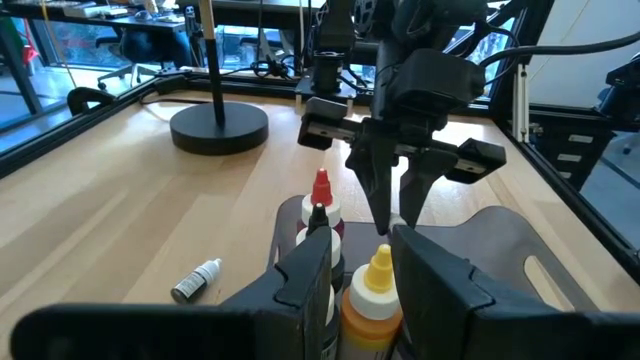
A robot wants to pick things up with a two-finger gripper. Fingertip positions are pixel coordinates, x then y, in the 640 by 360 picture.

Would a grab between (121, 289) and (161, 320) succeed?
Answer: No

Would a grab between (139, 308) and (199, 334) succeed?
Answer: No

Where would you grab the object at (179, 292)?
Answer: [[171, 275], [226, 298]]

